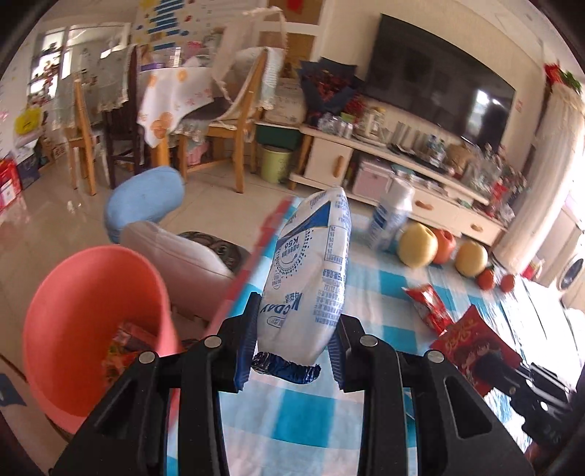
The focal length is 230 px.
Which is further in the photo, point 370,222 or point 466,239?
point 466,239

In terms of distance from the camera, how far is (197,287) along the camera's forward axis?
0.959ft

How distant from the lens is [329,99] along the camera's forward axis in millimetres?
1144

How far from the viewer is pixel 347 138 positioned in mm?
1231

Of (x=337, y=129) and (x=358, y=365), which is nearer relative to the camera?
(x=358, y=365)

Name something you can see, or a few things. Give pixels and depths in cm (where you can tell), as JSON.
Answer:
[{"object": "pink bucket", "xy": [88, 330]}, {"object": "blue stool", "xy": [144, 198], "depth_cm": 43.7}, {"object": "grey cushion", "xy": [183, 260], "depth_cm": 29.2}]

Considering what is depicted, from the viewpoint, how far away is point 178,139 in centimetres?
118.2

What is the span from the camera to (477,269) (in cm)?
36.6

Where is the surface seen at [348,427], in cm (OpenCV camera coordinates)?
(5.4, 18.4, 16.3)

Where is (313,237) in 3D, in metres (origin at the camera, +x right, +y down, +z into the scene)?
(0.008, -0.002, 0.096)

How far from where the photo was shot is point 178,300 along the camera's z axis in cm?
31.7

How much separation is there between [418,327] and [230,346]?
30.2 cm

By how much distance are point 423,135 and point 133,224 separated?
70.12 inches

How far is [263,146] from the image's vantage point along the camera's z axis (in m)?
1.442

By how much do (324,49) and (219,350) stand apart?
1.750 meters

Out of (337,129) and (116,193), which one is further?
(337,129)

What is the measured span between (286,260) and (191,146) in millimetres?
1550

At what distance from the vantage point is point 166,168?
498mm
